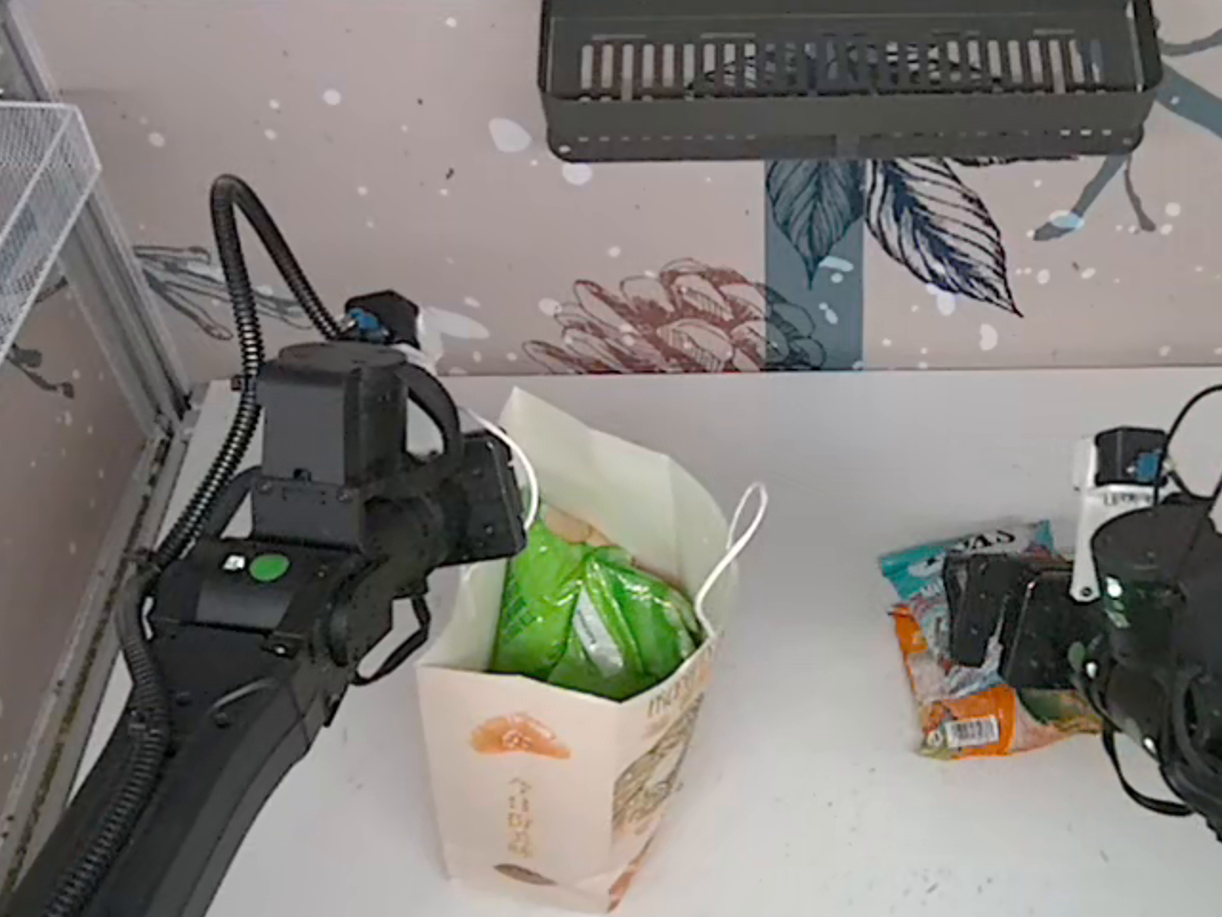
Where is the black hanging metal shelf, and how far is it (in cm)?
(757, 65), 107.0 cm
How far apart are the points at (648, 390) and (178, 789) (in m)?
0.80
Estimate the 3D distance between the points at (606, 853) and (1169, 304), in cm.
70.1
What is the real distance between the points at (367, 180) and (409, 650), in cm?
57.5
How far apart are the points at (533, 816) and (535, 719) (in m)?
0.10
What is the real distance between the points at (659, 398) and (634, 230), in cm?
17.1
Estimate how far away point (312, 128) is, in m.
1.08
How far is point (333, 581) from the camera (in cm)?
57.0
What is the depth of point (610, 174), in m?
1.11
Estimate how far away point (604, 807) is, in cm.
80.8
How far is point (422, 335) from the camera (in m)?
0.74
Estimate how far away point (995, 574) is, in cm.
74.0
